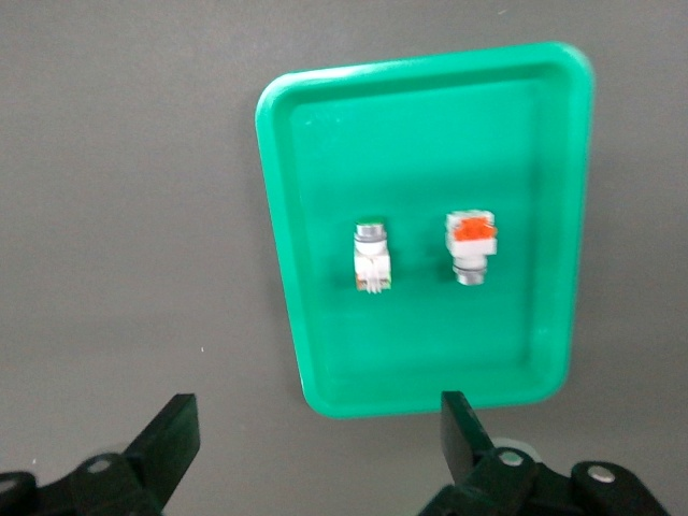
> For the hand to aim right at the green tray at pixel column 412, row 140, up or down according to its camera? Answer in JSON.
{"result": "up"}
> Report the depth value at the green tray. Give it in centimeters. Answer in JSON.
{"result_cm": 36.1}
> How much do the fingers need to go left or right to get in line with the green tray? Give it in centimeters. Answer in JSON. Positive means left.
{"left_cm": -6.6}
